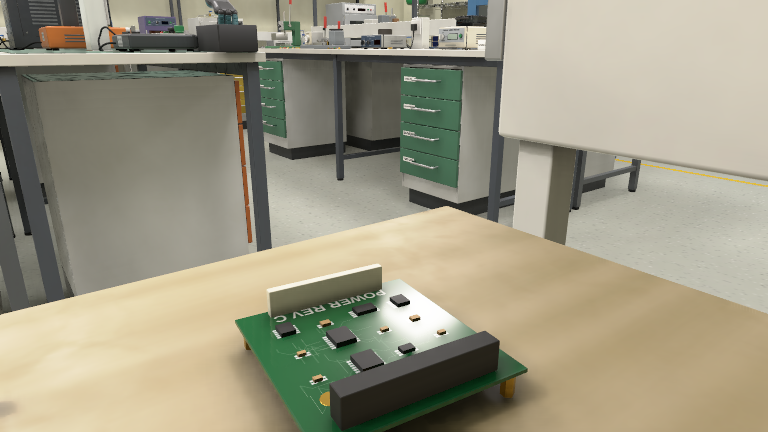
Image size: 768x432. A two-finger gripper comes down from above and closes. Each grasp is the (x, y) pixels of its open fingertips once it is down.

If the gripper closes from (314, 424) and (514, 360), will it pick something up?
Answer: Yes

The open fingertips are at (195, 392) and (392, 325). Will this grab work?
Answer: No

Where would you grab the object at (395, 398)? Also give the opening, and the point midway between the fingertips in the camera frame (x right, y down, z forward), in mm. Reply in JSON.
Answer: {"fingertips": [[313, 430], [502, 349]], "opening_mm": 85, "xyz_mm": [13, 62, 188]}

